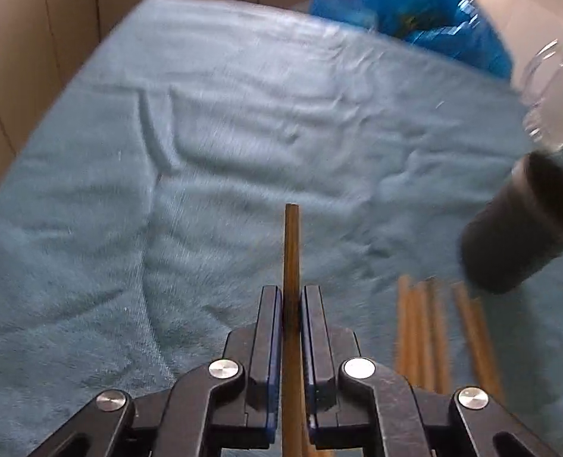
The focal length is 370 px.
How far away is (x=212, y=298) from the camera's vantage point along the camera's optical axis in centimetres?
23.3

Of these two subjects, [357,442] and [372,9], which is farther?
[372,9]

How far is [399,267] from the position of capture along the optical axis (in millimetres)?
273

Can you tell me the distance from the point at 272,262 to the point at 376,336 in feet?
0.294

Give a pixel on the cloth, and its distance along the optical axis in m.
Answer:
(175, 191), 0.270 m

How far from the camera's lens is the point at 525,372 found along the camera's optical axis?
23.8cm

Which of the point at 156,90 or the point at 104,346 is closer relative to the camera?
the point at 104,346

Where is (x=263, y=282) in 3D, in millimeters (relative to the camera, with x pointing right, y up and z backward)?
(-12, -37, -247)

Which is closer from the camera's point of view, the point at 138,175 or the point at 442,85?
the point at 138,175

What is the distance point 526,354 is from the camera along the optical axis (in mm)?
249

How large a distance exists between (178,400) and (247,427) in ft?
0.052

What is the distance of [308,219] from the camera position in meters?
0.281

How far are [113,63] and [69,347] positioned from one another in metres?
0.297

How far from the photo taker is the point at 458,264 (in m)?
0.286

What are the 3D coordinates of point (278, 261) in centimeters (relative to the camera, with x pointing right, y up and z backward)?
(-0.2, -2.3, -25.7)

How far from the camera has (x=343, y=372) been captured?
8.0 centimetres

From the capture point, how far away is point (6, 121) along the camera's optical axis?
0.889 meters

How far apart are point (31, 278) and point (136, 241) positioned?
84mm
